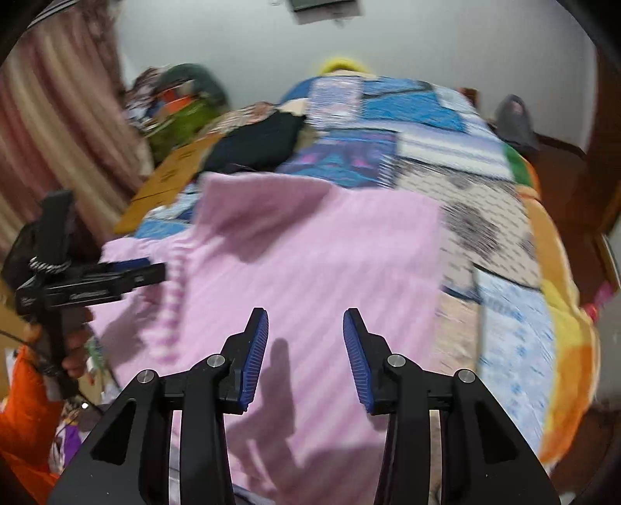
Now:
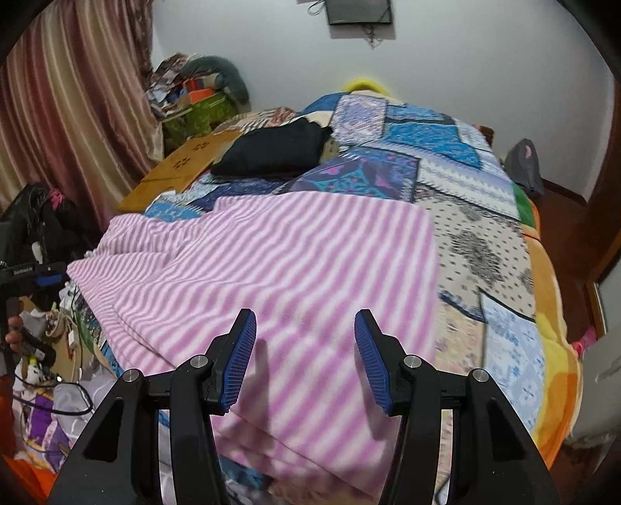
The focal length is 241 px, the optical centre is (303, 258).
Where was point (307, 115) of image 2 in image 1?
[283, 106]
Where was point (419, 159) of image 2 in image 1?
[398, 132]
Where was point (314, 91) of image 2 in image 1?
[290, 81]
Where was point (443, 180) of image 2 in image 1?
[425, 150]
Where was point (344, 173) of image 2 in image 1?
[319, 160]
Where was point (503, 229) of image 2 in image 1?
[497, 194]
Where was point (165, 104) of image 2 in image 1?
[146, 119]
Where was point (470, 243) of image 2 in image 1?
[460, 215]
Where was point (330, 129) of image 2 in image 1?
[304, 116]
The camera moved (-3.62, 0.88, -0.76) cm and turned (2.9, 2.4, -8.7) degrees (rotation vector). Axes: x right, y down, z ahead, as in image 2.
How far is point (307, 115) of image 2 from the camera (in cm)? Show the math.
Match in image 1: (283, 106)
Lens distortion: too large to triangulate
Depth by eye ≈ 72.1 cm
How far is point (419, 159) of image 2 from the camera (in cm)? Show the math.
Match in image 1: (398, 132)
Lens distortion: too large to triangulate
Depth by eye ≈ 40.6 cm
